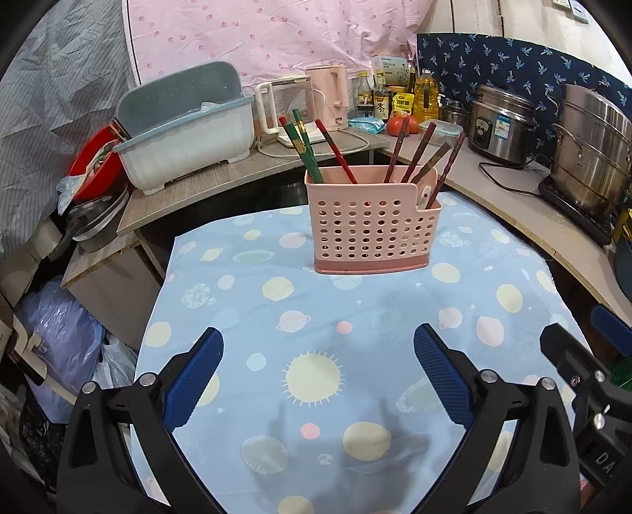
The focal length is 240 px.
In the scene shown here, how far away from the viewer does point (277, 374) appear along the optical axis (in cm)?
25.8

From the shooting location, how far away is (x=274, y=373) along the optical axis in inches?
10.18

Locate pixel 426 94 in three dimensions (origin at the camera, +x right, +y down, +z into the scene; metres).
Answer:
(0.435, -0.640, 0.734)

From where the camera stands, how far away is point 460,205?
49.7 cm

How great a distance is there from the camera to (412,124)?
2.588 ft

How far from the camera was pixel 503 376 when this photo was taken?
0.684ft

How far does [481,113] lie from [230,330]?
0.915 meters

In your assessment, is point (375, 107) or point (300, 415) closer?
point (300, 415)

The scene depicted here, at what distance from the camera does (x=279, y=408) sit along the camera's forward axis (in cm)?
22.6

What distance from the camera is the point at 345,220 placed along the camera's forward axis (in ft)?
1.020

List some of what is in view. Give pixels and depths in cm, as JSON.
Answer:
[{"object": "blue planet-print cloth", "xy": [316, 316], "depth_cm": 31.5}, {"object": "white spoon handle", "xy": [424, 198], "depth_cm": 33.9}, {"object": "pink perforated utensil holder", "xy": [371, 225], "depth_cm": 31.3}, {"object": "pink kettle", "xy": [331, 95], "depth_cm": 69.0}, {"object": "blue-grey dish rack", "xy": [186, 131], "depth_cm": 48.7}]

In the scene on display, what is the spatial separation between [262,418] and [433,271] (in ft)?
1.044

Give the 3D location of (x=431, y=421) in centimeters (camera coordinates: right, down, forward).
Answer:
(12.2, 17.5, 19.4)

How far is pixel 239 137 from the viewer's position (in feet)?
1.904

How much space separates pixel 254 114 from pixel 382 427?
2.643ft

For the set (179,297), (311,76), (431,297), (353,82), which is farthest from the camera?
(353,82)

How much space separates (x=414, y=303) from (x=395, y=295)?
0.100ft

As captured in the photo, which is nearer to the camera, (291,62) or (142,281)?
(142,281)
